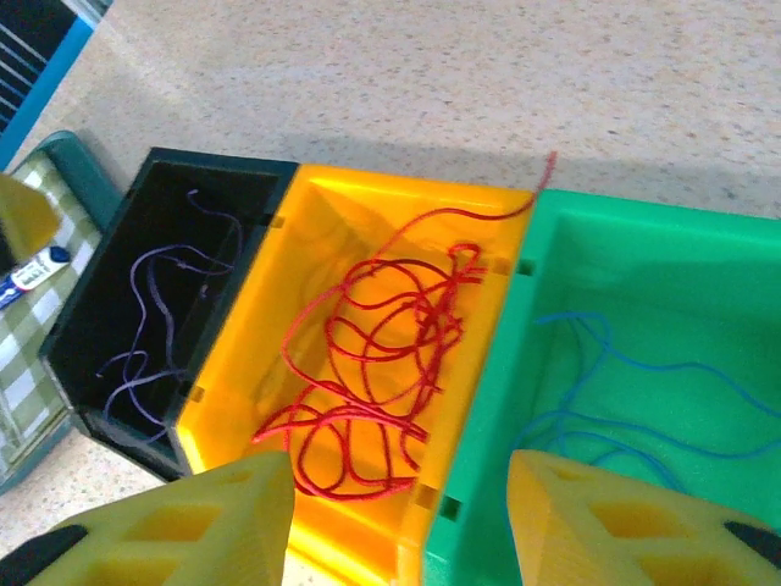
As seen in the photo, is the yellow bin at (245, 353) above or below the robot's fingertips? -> above
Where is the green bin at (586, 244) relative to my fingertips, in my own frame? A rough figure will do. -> 3 inches right, 0 inches up and 5 inches forward
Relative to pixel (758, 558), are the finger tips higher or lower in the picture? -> higher
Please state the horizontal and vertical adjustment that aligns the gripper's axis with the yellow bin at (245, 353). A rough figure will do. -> 3 inches left and 2 inches down
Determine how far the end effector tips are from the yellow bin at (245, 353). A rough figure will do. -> 6 inches
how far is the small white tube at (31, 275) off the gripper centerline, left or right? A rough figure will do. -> 12 inches left
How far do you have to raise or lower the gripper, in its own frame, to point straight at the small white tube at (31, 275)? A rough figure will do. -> 3 inches down
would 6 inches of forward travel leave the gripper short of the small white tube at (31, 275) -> yep
